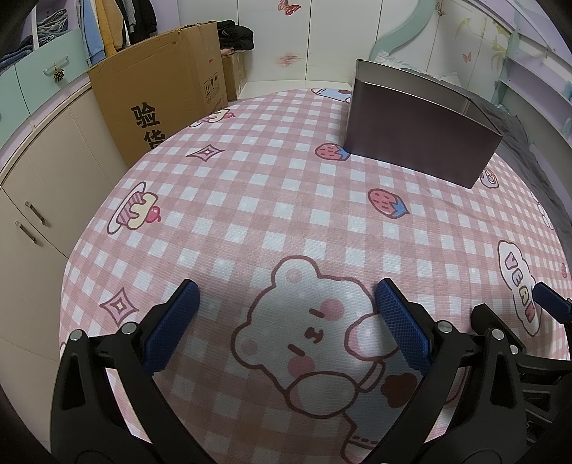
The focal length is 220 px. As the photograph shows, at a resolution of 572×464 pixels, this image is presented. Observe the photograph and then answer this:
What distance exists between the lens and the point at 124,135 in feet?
2.16

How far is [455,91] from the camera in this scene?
164mm

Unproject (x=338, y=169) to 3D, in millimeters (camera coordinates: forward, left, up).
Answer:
(169, -40, 40)

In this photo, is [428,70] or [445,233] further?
[428,70]

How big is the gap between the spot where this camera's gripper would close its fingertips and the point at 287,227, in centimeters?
3.1

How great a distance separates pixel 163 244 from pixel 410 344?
0.481 ft

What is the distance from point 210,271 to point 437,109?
0.632ft

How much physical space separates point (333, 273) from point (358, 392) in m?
0.07

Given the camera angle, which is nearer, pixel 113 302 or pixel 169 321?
pixel 169 321

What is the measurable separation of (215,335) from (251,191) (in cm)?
9.8

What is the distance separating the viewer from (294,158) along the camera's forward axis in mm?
176

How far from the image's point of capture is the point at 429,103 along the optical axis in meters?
0.12

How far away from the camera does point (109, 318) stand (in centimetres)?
9.3

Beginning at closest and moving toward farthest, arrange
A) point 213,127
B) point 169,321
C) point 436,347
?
point 436,347
point 169,321
point 213,127

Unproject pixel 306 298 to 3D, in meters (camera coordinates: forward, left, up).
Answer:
(0.110, -0.010, -0.041)

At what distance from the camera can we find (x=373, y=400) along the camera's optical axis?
0.07m

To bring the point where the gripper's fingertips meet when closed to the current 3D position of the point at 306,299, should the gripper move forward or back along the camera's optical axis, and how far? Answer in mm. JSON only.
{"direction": "back", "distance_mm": 21}

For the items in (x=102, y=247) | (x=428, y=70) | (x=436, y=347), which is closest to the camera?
(x=436, y=347)

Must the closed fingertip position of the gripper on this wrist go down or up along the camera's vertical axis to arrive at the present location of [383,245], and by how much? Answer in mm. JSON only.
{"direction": "up", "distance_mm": 19}

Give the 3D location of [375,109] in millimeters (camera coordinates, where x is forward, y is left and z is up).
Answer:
(144, -67, 84)

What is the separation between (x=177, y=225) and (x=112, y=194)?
9.3cm

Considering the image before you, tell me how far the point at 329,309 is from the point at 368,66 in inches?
9.18

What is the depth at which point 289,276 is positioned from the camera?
117 millimetres

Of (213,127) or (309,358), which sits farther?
(213,127)

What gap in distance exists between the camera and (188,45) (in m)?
0.45

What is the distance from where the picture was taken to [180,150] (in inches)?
7.33

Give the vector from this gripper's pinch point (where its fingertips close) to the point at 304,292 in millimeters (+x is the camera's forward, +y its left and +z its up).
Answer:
(-19, -9, -4)
